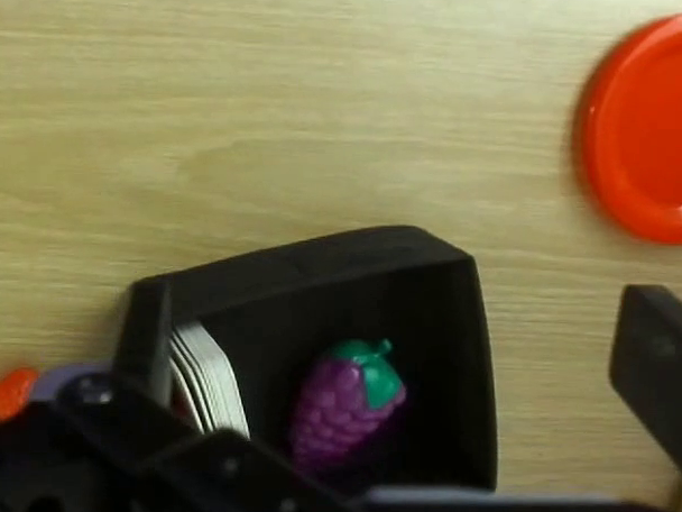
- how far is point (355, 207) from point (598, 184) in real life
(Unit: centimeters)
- Approximately 14.6 centimeters.
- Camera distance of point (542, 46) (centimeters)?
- Approximately 46.9 centimeters.
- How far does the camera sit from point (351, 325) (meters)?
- Approximately 0.459 meters.
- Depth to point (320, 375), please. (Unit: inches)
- Approximately 16.7 inches.
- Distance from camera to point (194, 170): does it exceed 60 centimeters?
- No.
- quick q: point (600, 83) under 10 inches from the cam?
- No.
